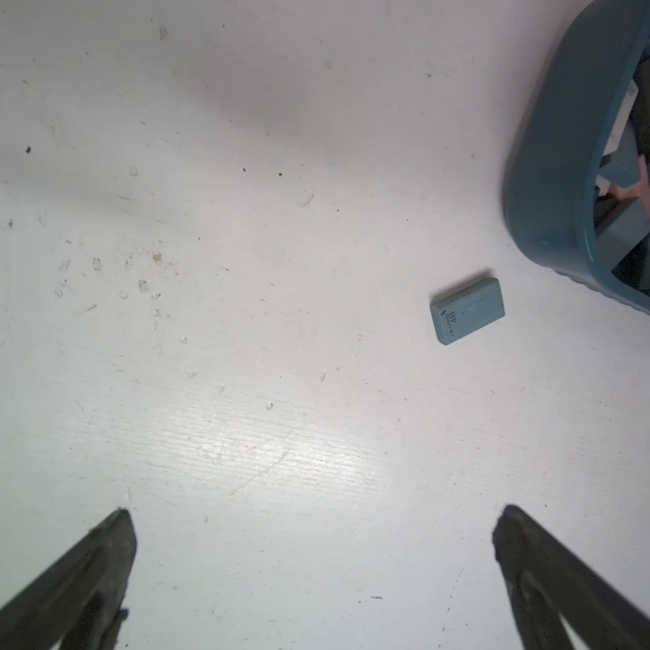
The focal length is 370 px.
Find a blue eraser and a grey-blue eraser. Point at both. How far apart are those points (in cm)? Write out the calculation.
Blue eraser: pixel (473, 307), depth ≈ 22.4 cm
Grey-blue eraser: pixel (625, 226), depth ≈ 22.6 cm
Difference across the image ≈ 10.6 cm
Depth difference = 22.6 - 22.4 = 0.2 cm
Distance = sqrt(difference across the image^2 + depth difference^2) = sqrt(10.6^2 + 0.2^2) = 10.6 cm
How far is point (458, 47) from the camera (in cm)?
19.7
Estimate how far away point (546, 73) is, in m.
0.213
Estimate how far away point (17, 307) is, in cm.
17.1
